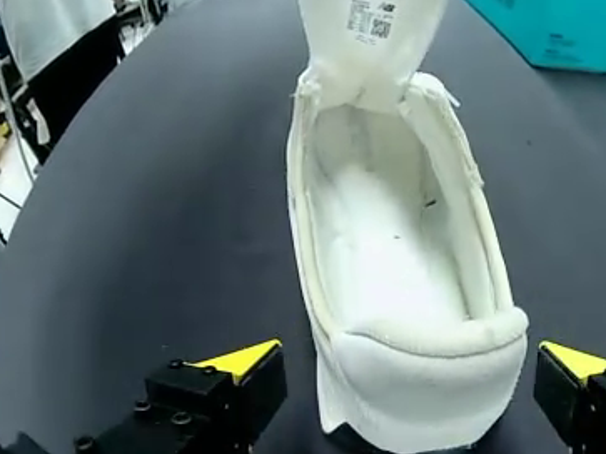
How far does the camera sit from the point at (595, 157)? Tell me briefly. The distance from the camera to the point at (595, 157) is 224 mm.
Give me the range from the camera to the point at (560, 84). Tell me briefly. Looking through the camera, the point at (560, 84) is about 297 mm away.
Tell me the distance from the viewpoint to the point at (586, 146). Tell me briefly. The z-distance from the camera to the point at (586, 146) is 233 mm.
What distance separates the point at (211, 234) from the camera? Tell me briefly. Along the camera's viewing axis, the point at (211, 234) is 251 mm out.
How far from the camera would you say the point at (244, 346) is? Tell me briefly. The point at (244, 346) has a depth from the camera of 195 mm.
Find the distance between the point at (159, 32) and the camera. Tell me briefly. From the lens, the point at (159, 32) is about 630 mm away.
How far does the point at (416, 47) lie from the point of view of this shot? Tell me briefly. In camera coordinates, the point at (416, 47) has a depth of 144 mm.
